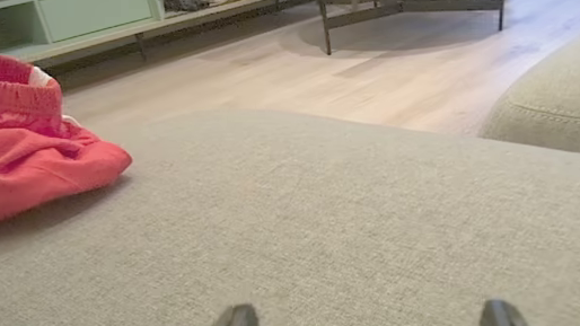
Query: Could you estimate how far point <134, 106> is from the camera?
[a] 291.9 cm
[b] 196.8 cm
Result: b
Query: Estimate how far from the lens point <31, 200> is.
[a] 32.2 cm
[b] 14.3 cm
[c] 21.5 cm
[d] 48.2 cm
Result: a
Query: In this picture, how far from the camera is point <301, 256>?
[a] 7.4 cm
[b] 25.1 cm
[c] 13.7 cm
Result: b
Query: Kindly provide the distance between point <49, 264> and point <134, 106>.
[a] 173.6 cm
[b] 97.6 cm
Result: a
